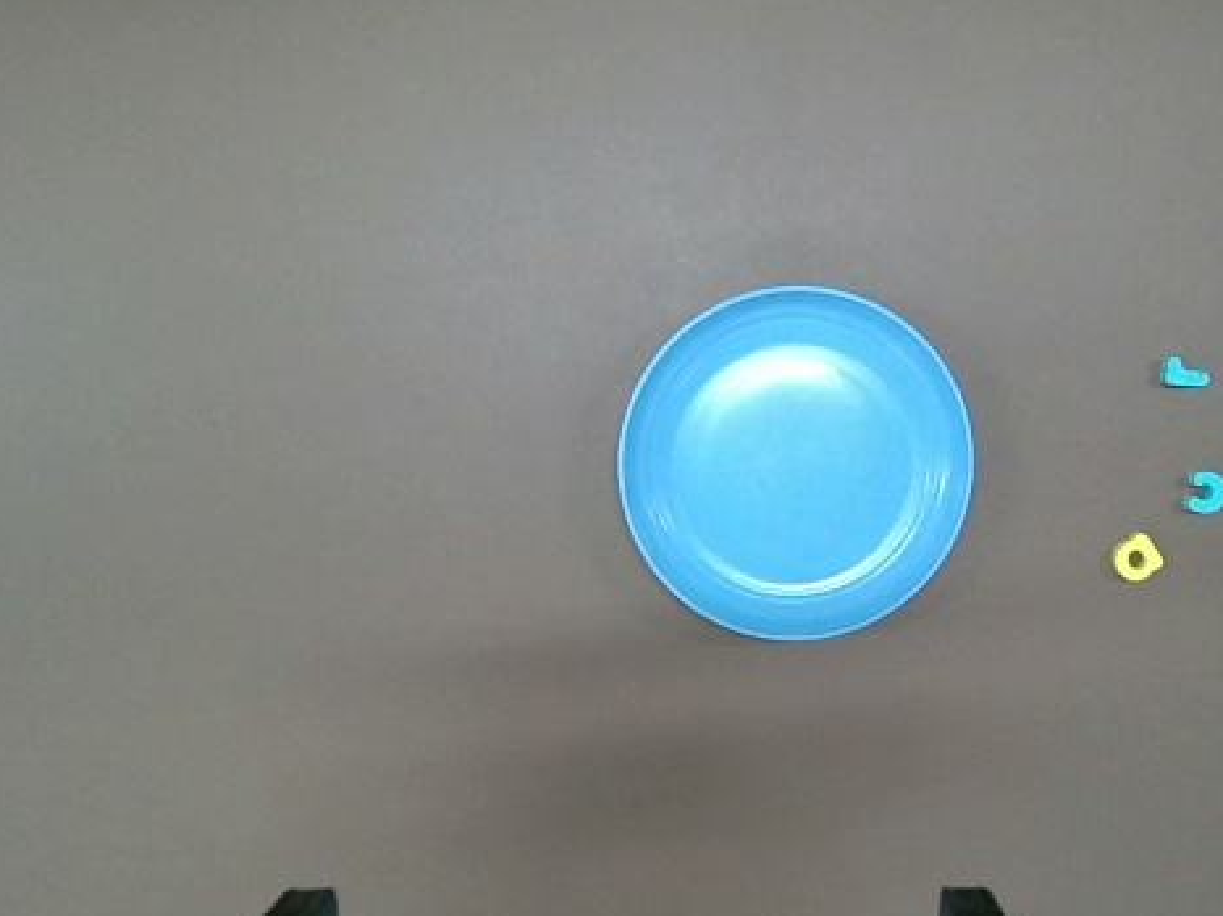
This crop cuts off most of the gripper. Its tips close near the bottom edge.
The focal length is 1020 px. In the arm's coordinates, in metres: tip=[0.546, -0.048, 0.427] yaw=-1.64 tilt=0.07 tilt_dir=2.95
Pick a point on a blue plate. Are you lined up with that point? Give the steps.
Blue plate: pixel (793, 460)
Where the gripper would land: (694, 520)
Gap right in the picture ≈ 0.058 m
Gap up in the picture ≈ 0.032 m
Picture right, in the arm's axes = (cos(yaw), sin(yaw)) = (cos(-1.64), sin(-1.64)) = (-0.069, -0.998)
Picture up, in the arm's axes = (-sin(yaw), cos(yaw)) = (0.998, -0.069)
Move = gap right × picture right + gap up × picture up = 0.058 × (-0.069, -0.998) + 0.032 × (0.998, -0.069) = (0.028, -0.060) m
New position = tip + move = (0.546, -0.048) + (0.028, -0.060) = (0.574, -0.108) m
Distance to move = √(0.028² + (-0.060)²) = 0.066 m
Lined up (within 0.02 m)? 0.066 ≥ 0.02, so no
